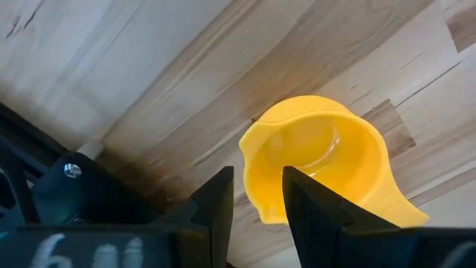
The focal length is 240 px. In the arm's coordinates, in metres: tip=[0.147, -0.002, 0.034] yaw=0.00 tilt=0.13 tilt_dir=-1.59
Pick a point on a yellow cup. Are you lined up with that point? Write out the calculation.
Yellow cup: pixel (308, 135)
Going straight down, the gripper lands at: (259, 161)
Offset right in the picture: about 0.032 m
Offset up in the picture: about 0.000 m
Picture right, in the arm's axes = (cos(yaw), sin(yaw)) = (cos(0.00), sin(0.00)) = (1.000, 0.000)
Picture up, in the arm's axes = (-sin(yaw), cos(yaw)) = (0.000, 1.000)
Move = offset right * picture right + offset up * picture up = 0.032 * (1.000, 0.000) + 0.000 * (0.000, 1.000) = (0.032, 0.000) m
Target = tip + move = (0.147, -0.002) + (0.032, 0.000) = (0.179, -0.002) m
Length of the move = sqrt(0.032^2 + 0.000^2) = 0.032 m
Lined up (within 0.02 m)? 0.032 >= 0.02, so no
